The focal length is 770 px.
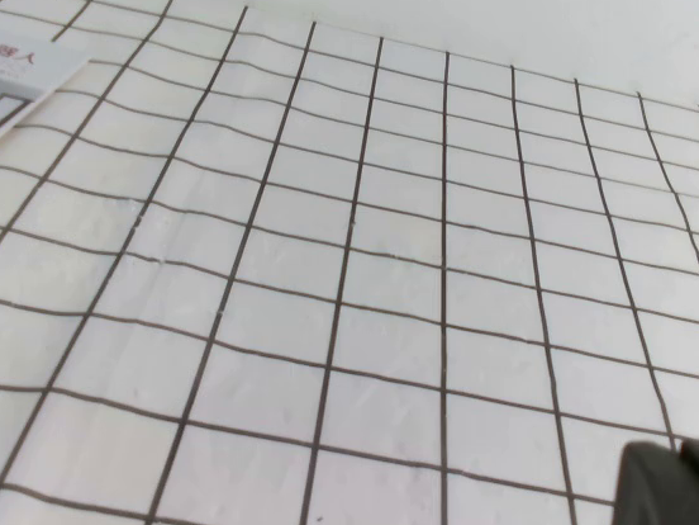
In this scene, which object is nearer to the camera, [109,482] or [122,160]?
[109,482]

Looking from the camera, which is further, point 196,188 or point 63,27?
point 63,27

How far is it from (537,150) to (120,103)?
24.7 centimetres

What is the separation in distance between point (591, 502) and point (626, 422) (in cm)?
4.8

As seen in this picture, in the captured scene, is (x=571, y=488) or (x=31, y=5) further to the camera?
(x=31, y=5)

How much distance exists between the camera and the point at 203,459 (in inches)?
10.46

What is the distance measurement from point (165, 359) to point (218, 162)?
13.8 centimetres

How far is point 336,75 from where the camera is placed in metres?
0.500

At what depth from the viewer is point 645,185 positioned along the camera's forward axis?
475 mm

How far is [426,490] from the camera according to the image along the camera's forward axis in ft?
0.902

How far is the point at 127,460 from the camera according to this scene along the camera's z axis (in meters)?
0.260

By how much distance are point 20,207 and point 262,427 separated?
154mm

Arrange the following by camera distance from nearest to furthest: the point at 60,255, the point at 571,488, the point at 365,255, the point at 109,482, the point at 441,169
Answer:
the point at 109,482 → the point at 571,488 → the point at 60,255 → the point at 365,255 → the point at 441,169

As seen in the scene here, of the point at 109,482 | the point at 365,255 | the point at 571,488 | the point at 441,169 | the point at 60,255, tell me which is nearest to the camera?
the point at 109,482

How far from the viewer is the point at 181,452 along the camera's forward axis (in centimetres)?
26.7

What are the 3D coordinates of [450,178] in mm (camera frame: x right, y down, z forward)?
(57, -48, 436)

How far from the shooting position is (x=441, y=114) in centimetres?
49.0

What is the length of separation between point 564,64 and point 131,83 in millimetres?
305

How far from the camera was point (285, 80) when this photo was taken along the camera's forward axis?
0.483m

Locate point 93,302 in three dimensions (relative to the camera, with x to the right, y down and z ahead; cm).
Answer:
(-10.2, 1.6, 31.0)

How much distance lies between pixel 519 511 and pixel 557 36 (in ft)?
1.241

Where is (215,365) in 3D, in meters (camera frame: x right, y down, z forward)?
(-0.052, 0.040, 0.298)

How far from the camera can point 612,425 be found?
1.041 feet
